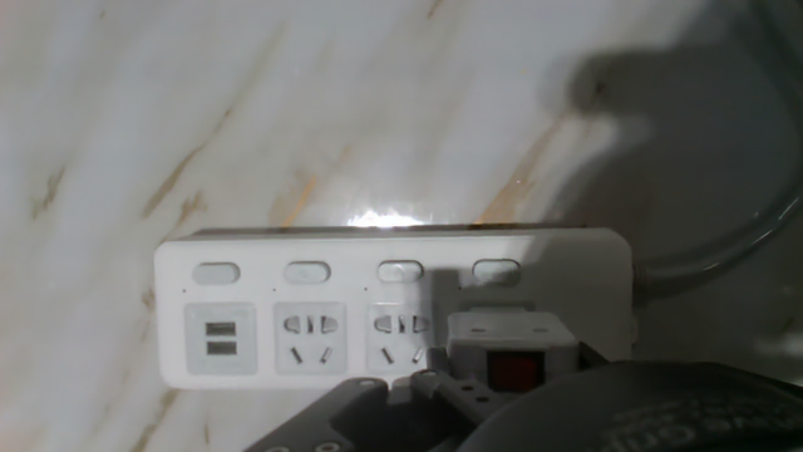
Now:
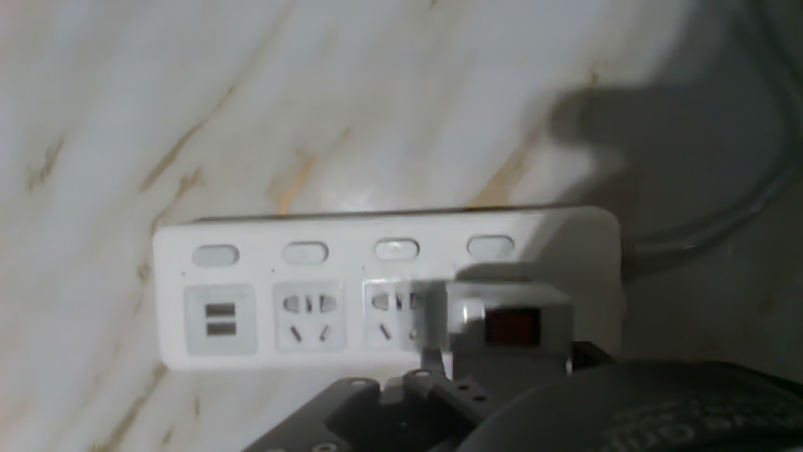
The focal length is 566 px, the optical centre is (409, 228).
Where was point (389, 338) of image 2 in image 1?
[391, 361]
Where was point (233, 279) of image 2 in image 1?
[234, 297]
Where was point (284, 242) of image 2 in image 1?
[284, 263]
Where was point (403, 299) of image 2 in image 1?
[406, 322]
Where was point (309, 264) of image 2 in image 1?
[310, 284]
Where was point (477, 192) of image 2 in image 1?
[483, 208]
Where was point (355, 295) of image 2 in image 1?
[357, 317]
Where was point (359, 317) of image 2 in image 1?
[361, 339]
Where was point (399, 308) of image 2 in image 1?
[402, 331]
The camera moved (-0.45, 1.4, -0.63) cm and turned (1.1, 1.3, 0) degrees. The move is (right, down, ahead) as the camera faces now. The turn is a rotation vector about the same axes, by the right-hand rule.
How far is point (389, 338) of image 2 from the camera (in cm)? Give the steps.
Match in image 1: (391, 361)
Lens distortion: small
Corrected for the turn = (391, 361) rotated by (-1.1, -1.3, 0) degrees = (378, 373)
Disparity in y = 373 - 338 = 35 px
Pixels from centre = 373 - 228 = 145 px
Depth = (focal length * move down - pixels from centre * move ahead) / disparity = (566 * 1.4 - 145 * (-0.63)) / 35 = (792.4 - (-91.35)) / 35 = 883.75 / 35 = 25.2 cm
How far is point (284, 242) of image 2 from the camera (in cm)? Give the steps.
Match in image 1: (284, 263)
Lens distortion: small
Corrected for the turn = (284, 263) rotated by (-1.1, -1.3, 0) degrees = (270, 274)
Disparity in y = 274 - 242 = 32 px
Pixels from centre = 274 - 228 = 46 px
Depth = (focal length * move down - pixels from centre * move ahead) / disparity = (566 * 1.4 - 46 * (-0.63)) / 32 = (792.4 - (-28.98)) / 32 = 821.38 / 32 = 25.7 cm
